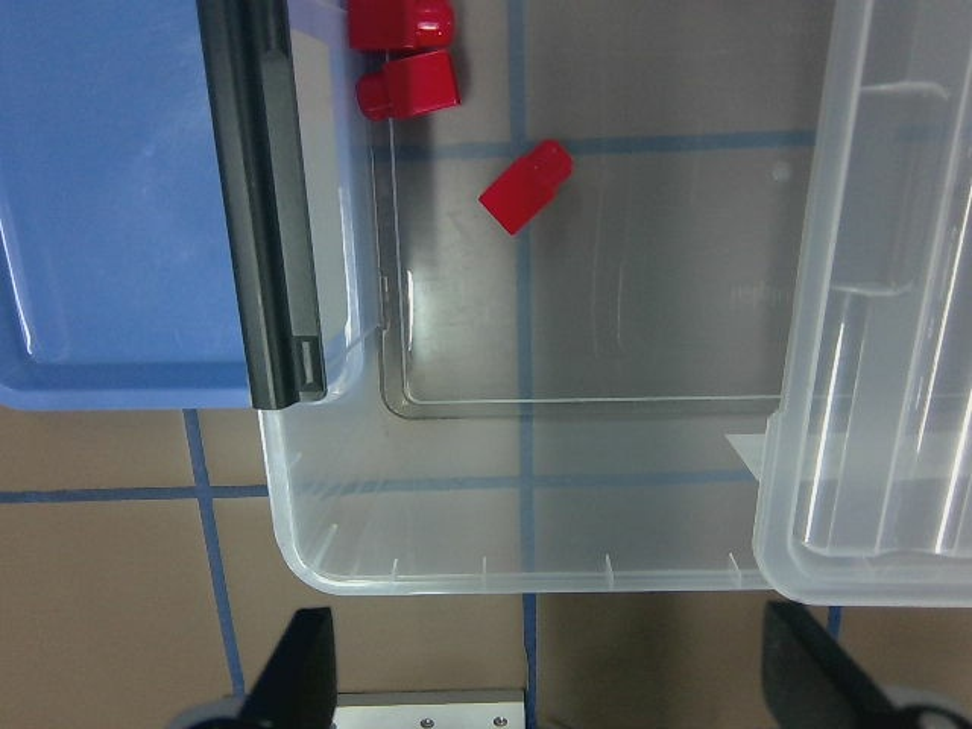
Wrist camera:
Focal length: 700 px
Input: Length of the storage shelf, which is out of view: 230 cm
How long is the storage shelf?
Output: 230 cm
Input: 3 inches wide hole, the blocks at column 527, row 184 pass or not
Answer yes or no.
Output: Yes.
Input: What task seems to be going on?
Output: Probably picking red blocks from a bin
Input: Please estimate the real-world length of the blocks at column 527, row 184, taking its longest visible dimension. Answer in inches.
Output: 2.3 inches.
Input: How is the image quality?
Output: Fairly dim, mostly sharp, with some glare; gripper blurry
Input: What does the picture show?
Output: A gripper's view from above of a clear plastic bin holding small red blocks, with a blue container and another clear container beside it, on a tan surface marked with blue grid lines.
